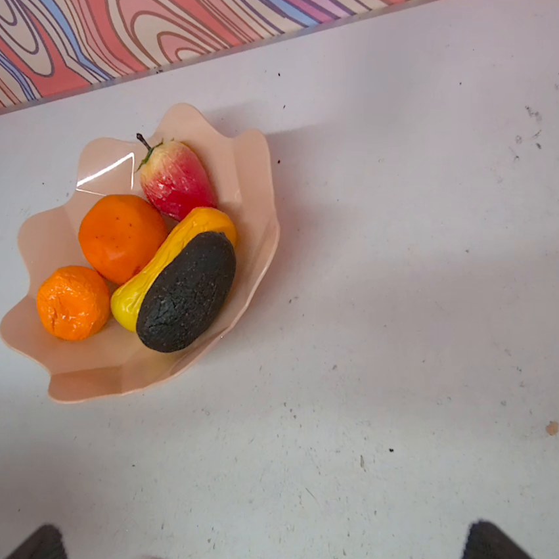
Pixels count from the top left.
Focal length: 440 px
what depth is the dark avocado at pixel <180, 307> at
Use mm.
313 millimetres
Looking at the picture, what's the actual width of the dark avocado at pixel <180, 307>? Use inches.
2.0 inches
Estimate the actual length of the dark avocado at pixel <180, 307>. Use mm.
93 millimetres
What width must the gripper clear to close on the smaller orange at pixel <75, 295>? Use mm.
58 millimetres
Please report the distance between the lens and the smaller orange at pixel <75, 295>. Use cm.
35.3 centimetres
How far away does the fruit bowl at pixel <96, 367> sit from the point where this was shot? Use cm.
35.3 centimetres
